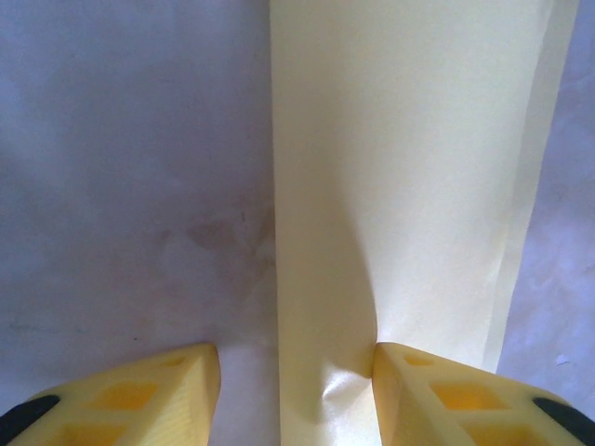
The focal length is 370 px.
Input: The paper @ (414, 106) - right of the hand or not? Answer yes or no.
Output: Yes.
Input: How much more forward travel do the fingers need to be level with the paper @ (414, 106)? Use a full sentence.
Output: The remaining forward travel before the fingers are even with the paper @ (414, 106) is 0.028 metres.
